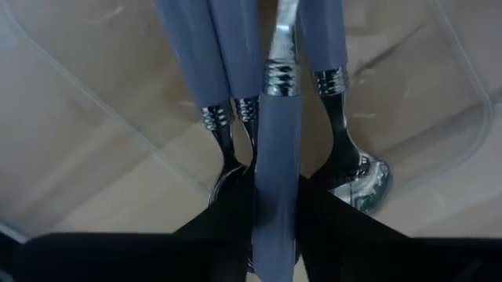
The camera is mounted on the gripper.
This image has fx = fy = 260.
I need to center on the lavender handle located at <185, 14>. Shift left or right?
(A) left (B) right
Answer: A
As the gripper's camera sees it, which way, up or down, to aim at the lavender handle located at <185, 14>?
(A) up (B) down
Answer: A
